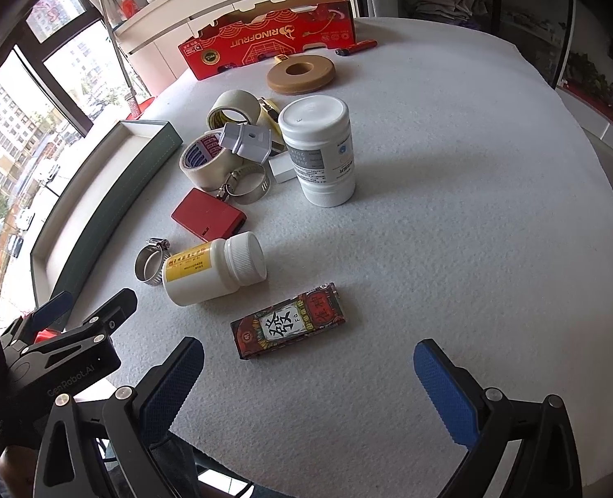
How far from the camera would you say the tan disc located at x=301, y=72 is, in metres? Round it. It's 0.27 metres away.
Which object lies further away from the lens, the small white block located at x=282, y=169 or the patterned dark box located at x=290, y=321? It's the small white block.
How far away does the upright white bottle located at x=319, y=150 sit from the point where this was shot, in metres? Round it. The upright white bottle located at x=319, y=150 sits about 0.13 metres away.
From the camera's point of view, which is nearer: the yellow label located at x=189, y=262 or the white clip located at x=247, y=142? It looks like the yellow label is nearer.
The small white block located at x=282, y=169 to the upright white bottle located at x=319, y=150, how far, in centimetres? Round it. About 7 centimetres, straight-line.
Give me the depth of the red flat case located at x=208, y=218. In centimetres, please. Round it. 18 centimetres.
